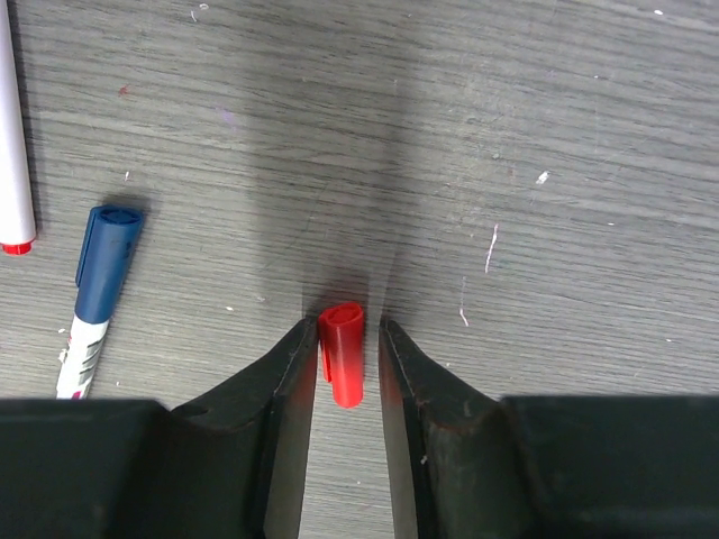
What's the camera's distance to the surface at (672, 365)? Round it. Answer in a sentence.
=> From the viewpoint of this photo, the surface at (672, 365) is 16 cm away.
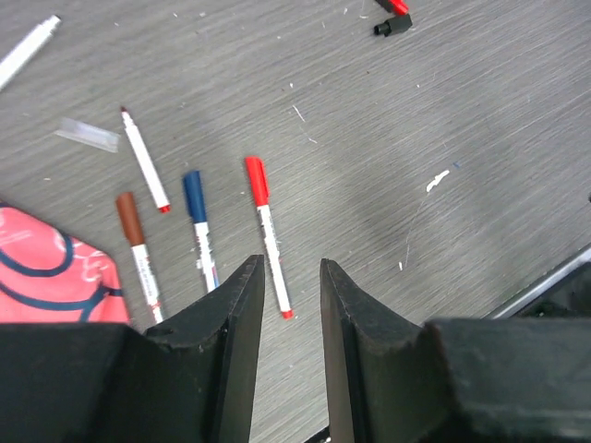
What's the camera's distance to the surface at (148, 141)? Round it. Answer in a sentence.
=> From the viewpoint of this photo, the surface at (148, 141) is 29 cm away.
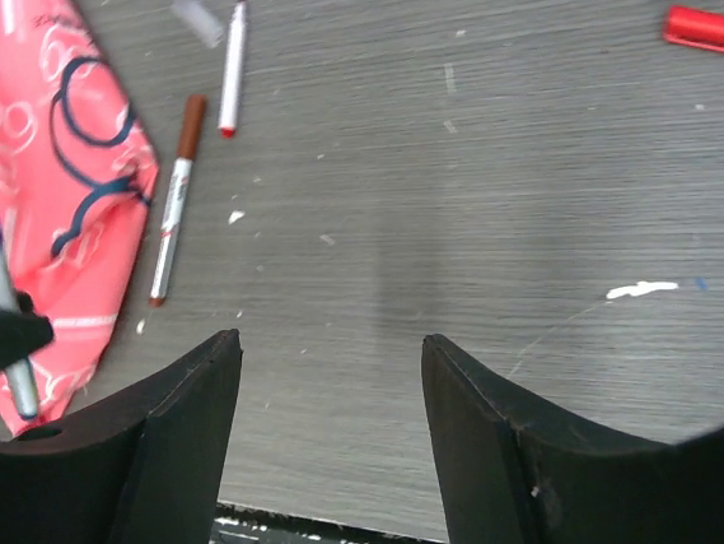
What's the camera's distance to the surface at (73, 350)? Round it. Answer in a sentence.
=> From the viewpoint of this photo, the surface at (73, 350) is 32 cm away.
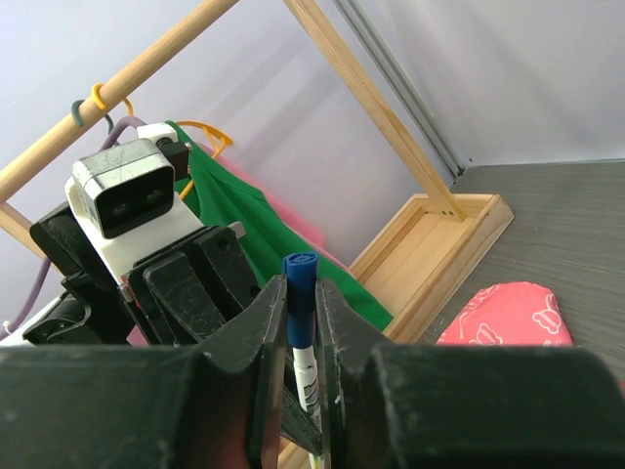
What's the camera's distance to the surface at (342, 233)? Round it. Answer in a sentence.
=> From the viewpoint of this photo, the surface at (342, 233) is 86 cm away.
